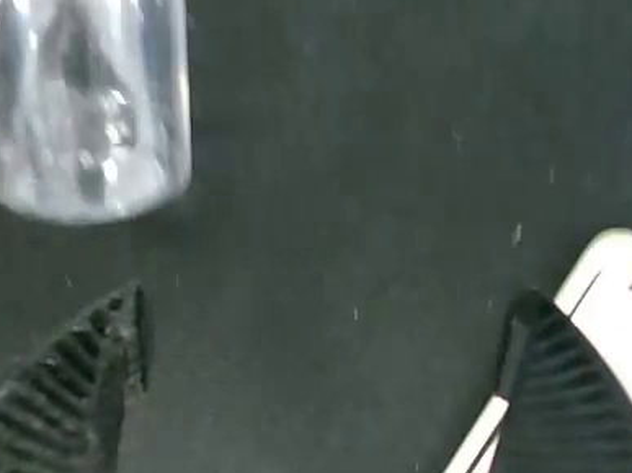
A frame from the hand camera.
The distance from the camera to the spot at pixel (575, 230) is 19.7 cm.
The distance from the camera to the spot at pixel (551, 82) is 17.8 cm.
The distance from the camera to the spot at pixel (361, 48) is 16.8 cm.
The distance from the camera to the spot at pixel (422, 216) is 19.0 cm.
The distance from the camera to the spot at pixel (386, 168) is 18.3 cm.
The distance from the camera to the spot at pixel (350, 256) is 19.4 cm.
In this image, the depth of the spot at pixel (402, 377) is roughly 21.5 cm.
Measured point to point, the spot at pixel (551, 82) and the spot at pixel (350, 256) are 6.3 cm apart.
